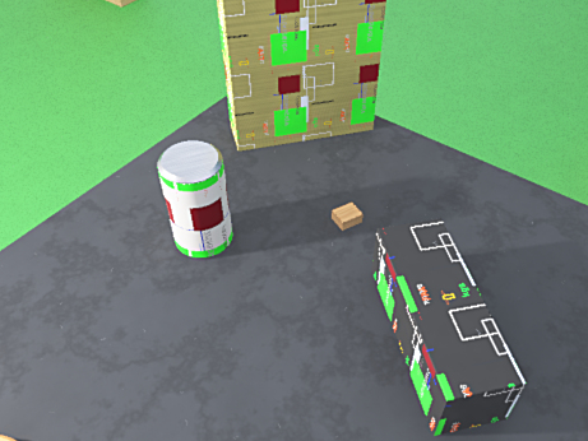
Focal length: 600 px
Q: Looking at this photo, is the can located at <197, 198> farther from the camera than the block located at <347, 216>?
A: nope
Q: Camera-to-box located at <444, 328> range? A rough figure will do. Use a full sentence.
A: The image puts the box located at <444, 328> at a depth of 53 cm.
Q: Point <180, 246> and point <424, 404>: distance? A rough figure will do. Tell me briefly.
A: Going straight from point <180, 246> to point <424, 404> covers 32 cm.
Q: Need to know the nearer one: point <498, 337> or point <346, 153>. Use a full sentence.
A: Between point <498, 337> and point <346, 153>, the lens is nearest to point <498, 337>.
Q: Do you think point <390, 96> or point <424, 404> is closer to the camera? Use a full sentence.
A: Looking at point <390, 96> and point <424, 404>, the camera sits closer to point <424, 404>.
